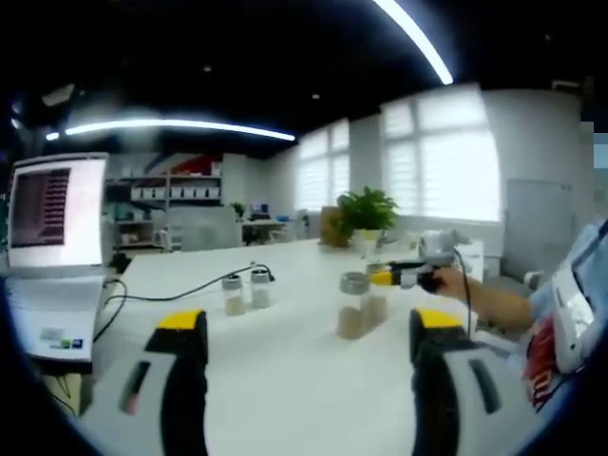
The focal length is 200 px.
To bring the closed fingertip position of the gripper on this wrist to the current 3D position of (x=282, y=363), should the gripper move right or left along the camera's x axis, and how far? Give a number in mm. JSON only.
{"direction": "left", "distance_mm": 40}

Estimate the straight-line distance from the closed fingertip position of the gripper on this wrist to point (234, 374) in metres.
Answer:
0.226

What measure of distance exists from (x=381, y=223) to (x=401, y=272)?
2.508 ft

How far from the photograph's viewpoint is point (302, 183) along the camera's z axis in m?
4.389

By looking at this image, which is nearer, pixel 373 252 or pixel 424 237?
pixel 424 237

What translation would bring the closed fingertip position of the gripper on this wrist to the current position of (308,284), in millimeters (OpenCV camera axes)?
(-1, 139, 498)

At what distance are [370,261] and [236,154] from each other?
519.8 centimetres

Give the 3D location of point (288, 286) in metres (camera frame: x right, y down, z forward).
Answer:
(-0.066, 0.190, 0.600)

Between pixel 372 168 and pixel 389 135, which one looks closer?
pixel 389 135

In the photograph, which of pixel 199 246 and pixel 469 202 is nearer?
pixel 199 246

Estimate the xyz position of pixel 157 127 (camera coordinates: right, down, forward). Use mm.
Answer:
(-3612, -2326, 3232)

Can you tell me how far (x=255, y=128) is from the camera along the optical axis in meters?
3.525

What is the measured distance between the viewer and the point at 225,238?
56.58 inches

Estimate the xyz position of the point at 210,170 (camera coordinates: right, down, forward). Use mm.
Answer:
(-2618, -1461, 4648)

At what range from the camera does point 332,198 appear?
365.9 centimetres

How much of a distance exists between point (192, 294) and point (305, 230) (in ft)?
9.200

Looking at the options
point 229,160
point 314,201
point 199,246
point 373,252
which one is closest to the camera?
point 373,252

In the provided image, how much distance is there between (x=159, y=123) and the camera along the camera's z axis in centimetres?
239.5

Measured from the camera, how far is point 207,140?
451.2 centimetres

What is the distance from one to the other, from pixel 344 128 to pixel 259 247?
301.0 cm

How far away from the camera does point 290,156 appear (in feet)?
15.463

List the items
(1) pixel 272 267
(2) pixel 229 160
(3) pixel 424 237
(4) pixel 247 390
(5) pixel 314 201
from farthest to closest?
(2) pixel 229 160 → (5) pixel 314 201 → (1) pixel 272 267 → (3) pixel 424 237 → (4) pixel 247 390

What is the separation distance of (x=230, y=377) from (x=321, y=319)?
0.802 ft

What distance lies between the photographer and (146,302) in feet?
1.195

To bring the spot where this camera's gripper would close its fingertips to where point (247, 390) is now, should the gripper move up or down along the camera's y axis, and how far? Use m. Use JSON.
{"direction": "down", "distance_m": 0.176}

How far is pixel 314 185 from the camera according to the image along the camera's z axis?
4.066 m

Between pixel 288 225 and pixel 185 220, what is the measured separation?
2.019m
